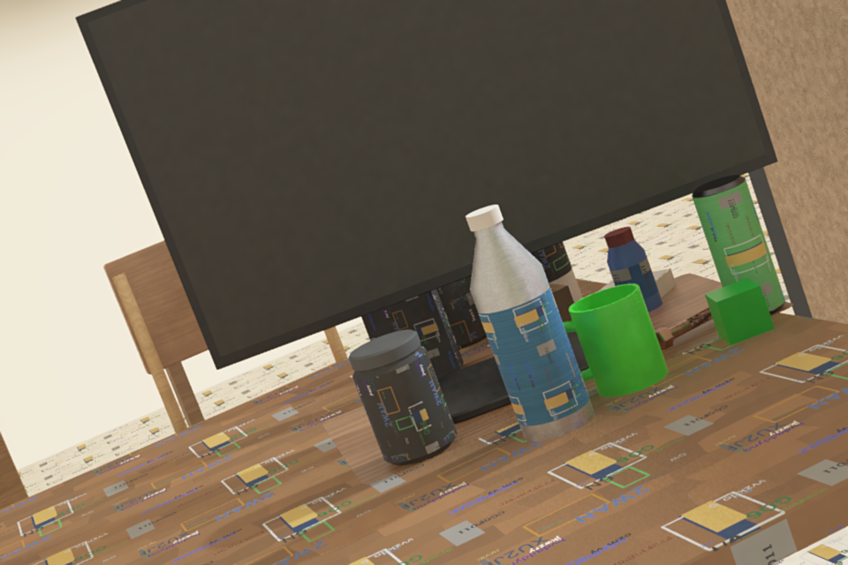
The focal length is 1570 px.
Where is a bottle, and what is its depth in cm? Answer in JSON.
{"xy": [632, 265], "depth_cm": 167.0}
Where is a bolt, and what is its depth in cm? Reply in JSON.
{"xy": [681, 328], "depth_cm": 152.8}
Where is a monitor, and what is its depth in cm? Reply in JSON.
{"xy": [405, 139], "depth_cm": 156.0}
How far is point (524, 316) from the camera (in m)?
1.357
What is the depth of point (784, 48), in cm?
200.2
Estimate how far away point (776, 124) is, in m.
2.095
